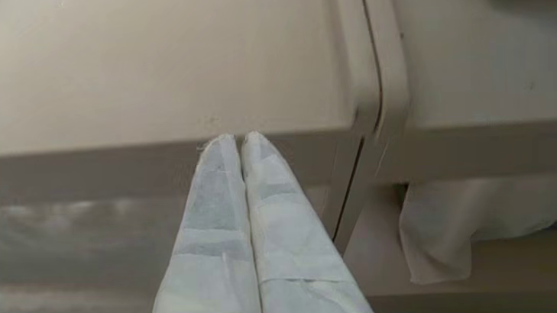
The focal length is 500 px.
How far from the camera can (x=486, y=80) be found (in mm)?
328

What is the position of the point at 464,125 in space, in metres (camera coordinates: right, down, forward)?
(0.108, -0.018, 0.316)

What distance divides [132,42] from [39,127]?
0.089 meters

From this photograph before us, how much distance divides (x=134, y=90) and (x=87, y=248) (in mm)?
451

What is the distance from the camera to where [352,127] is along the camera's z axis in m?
0.309

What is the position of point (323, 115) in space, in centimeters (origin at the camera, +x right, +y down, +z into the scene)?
(2.6, -2.5, 31.2)

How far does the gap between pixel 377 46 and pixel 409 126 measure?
52 mm

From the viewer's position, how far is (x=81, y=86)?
326 mm

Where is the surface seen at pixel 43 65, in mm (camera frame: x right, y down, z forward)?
(-167, -66, 336)

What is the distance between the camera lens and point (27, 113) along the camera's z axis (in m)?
0.316

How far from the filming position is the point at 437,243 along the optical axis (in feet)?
2.456

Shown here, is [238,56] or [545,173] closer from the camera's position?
[238,56]

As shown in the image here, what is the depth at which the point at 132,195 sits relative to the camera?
38.4cm

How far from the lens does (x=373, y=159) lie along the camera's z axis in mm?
360

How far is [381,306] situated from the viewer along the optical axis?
82.8 cm

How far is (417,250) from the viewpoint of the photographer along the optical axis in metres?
0.777

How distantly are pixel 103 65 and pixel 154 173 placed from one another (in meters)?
0.084

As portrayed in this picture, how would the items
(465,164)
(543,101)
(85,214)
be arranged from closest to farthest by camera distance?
(543,101) → (465,164) → (85,214)

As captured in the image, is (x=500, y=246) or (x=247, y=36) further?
(x=500, y=246)

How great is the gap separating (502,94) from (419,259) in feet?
1.629

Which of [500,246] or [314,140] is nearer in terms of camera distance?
[314,140]

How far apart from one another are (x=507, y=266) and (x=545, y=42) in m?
0.525

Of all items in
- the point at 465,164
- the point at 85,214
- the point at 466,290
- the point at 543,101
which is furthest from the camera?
the point at 466,290
